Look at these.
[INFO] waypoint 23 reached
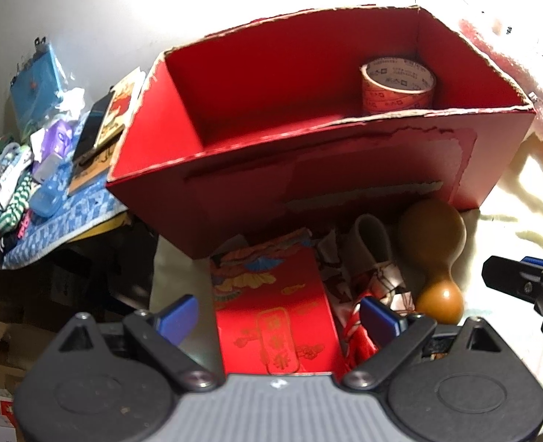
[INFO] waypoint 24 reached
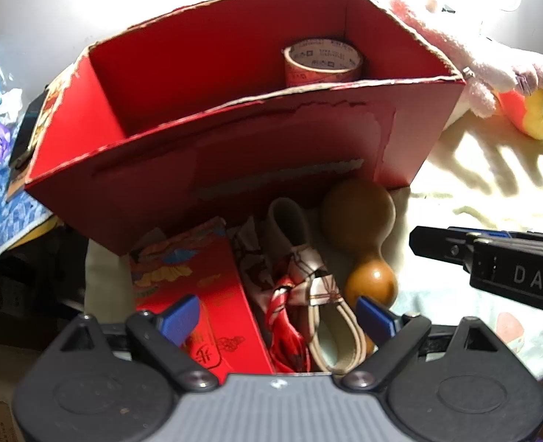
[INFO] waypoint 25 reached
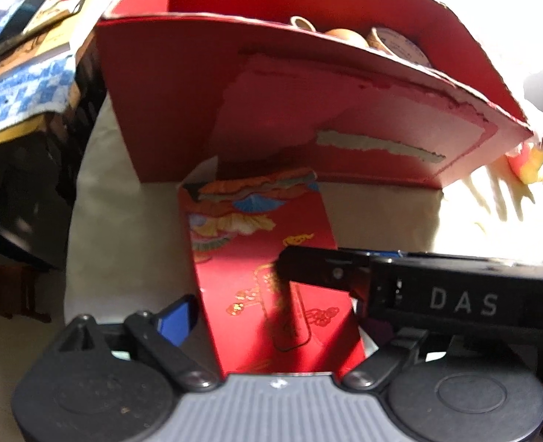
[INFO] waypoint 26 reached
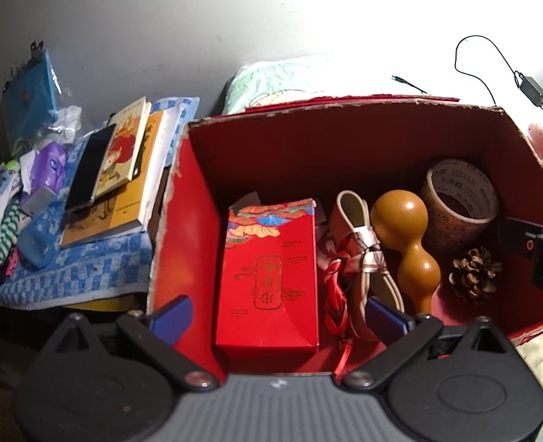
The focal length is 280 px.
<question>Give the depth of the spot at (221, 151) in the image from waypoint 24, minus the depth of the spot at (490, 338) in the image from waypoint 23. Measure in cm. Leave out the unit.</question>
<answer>8.7</answer>
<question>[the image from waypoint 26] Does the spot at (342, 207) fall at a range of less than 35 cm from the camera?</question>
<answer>Yes</answer>
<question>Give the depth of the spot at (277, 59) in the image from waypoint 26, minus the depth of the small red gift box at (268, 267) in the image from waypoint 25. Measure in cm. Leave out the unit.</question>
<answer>36.9</answer>
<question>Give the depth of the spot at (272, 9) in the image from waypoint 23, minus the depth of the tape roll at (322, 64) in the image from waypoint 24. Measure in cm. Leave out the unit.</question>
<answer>19.9</answer>
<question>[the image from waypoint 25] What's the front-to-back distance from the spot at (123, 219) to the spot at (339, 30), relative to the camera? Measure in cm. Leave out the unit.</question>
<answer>4.7</answer>
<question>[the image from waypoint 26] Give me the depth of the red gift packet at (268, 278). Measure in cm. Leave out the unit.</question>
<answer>22.2</answer>
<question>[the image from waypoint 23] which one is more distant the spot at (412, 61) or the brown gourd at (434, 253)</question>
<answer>spot at (412, 61)</answer>
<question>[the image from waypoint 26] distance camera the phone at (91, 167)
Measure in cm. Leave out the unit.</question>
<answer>38.2</answer>
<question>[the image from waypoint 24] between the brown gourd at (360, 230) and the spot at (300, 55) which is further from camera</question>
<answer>spot at (300, 55)</answer>
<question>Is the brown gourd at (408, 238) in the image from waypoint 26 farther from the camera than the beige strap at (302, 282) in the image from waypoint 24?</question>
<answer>Yes</answer>
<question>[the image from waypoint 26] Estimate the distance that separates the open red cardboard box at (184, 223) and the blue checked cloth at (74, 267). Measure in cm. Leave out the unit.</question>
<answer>28.4</answer>
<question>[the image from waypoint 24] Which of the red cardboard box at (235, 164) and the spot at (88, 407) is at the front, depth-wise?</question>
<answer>spot at (88, 407)</answer>
